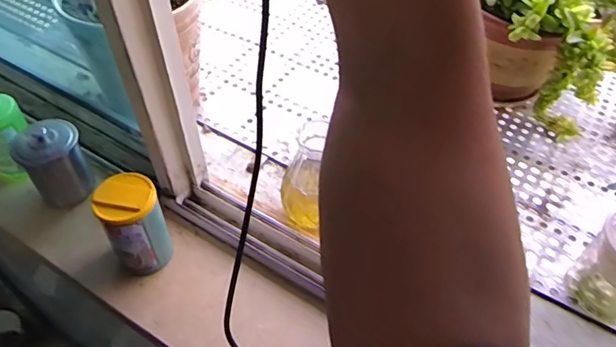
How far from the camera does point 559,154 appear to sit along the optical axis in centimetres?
82.4

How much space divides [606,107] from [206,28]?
2.583 ft

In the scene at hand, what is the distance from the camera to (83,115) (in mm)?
740

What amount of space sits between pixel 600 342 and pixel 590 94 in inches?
13.73

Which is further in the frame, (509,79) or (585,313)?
(509,79)

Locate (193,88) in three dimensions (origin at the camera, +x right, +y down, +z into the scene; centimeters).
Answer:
(-20.0, -14.8, 85.7)

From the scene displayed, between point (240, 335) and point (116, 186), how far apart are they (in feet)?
0.727

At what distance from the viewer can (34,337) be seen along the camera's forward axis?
5.423 feet

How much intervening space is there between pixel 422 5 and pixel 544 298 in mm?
576

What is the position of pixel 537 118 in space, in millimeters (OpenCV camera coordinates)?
(405, -97, 864)

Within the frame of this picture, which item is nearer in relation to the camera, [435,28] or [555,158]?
[435,28]

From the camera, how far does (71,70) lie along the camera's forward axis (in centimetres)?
91.9

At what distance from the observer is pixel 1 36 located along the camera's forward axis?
3.346 feet

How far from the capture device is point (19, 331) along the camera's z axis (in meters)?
1.675

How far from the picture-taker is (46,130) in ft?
1.999

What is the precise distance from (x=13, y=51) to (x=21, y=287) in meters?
0.840

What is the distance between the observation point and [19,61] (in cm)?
102.1

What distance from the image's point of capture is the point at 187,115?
0.599 m

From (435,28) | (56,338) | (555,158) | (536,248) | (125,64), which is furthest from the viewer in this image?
(56,338)

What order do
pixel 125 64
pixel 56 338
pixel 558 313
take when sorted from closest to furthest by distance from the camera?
pixel 125 64 < pixel 558 313 < pixel 56 338

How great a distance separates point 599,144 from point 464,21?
2.573 feet

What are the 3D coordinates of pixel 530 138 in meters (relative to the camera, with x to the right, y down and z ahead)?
(0.383, -0.061, 0.842)
